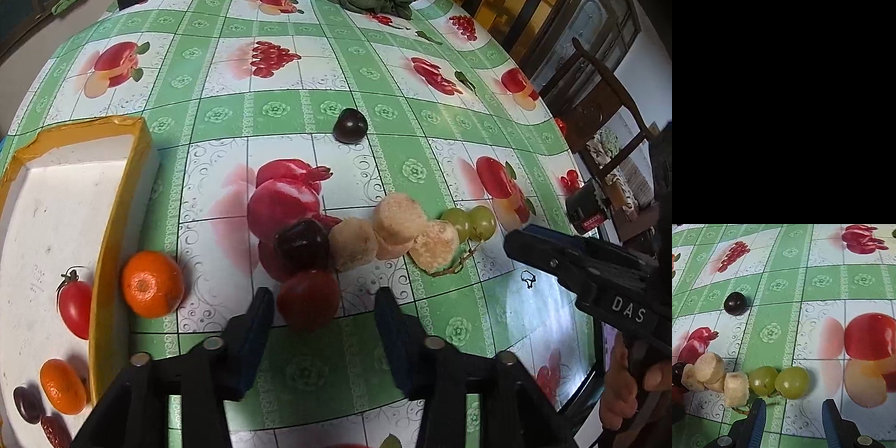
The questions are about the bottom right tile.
How wide does the grapes at [779, 381] measure? No need to be exact. Write numbers in words.
Answer: Twenty-nine millimetres.
Tell me how far into the scene the grapes at [779, 381] sits, measured from the camera. No need to be exact. Write numbers in words.
Answer: One hundred fifty-two millimetres.
